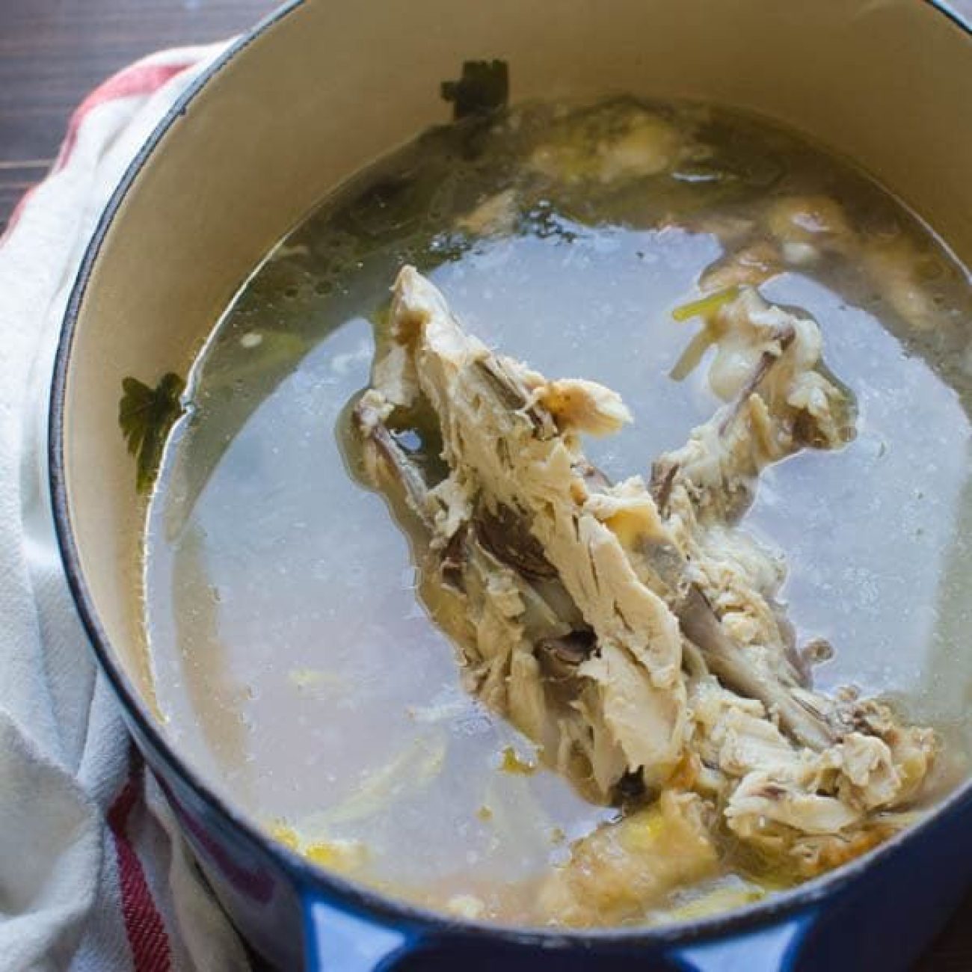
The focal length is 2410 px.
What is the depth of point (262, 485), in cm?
60.3
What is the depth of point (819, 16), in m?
0.65
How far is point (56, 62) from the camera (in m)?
0.74
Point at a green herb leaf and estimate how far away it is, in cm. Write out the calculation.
Position in the image: (149, 422)
Opposite edges: (138, 491), (164, 375)
Span in pixels = √((164 - 138)² + (491 - 375)²) = 119 px
True span ≈ 3.0 cm
Depth = focal length · true span / span in pixels = 2410 · 3.0 / 119 = 60.8 cm
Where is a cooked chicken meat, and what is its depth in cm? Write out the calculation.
Position in the image: (638, 603)
Opposite edges: (415, 272), (804, 870)
Span in pixels = √((804 - 415)² + (870 - 272)²) = 713 px
True span ≈ 16.1 cm
Depth = focal length · true span / span in pixels = 2410 · 16.1 / 713 = 54.4 cm
